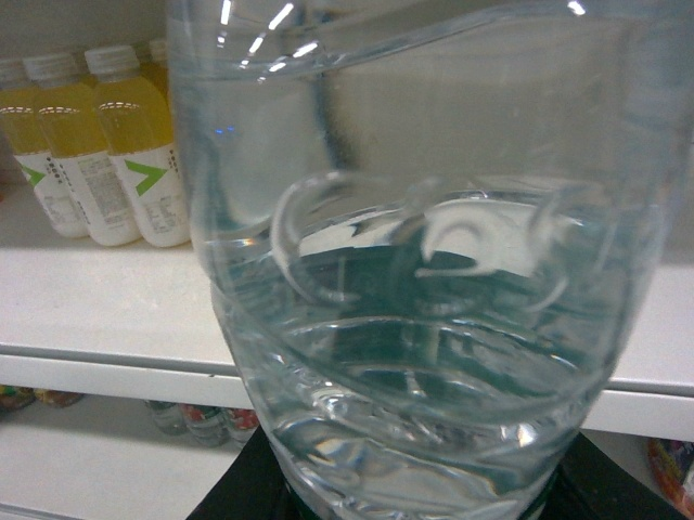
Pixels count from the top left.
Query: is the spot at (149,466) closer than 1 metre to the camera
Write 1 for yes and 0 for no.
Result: 1
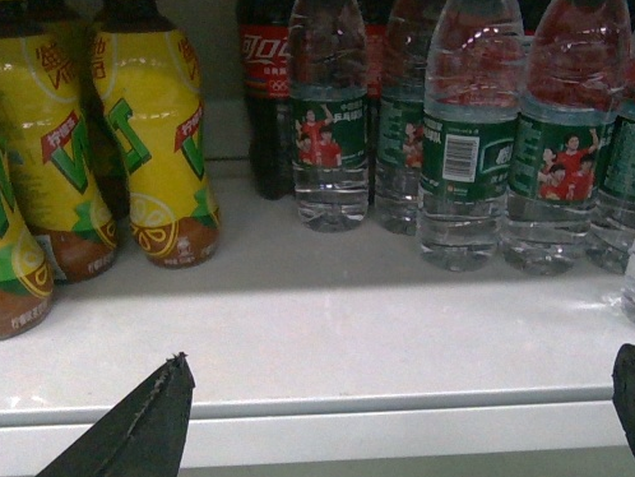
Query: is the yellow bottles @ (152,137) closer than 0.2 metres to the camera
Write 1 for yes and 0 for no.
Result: 0
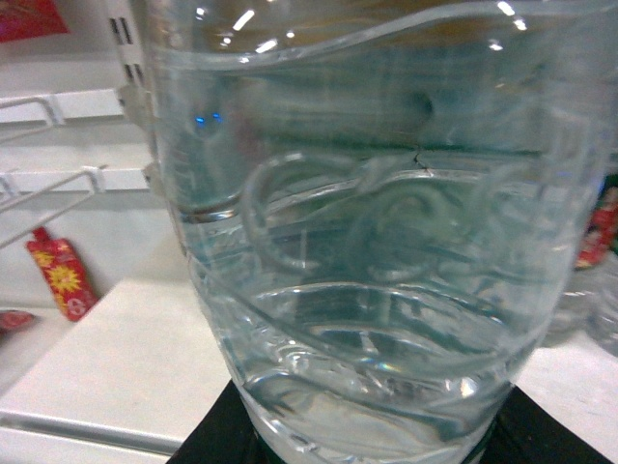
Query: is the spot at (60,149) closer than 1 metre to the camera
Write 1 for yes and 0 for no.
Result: 1
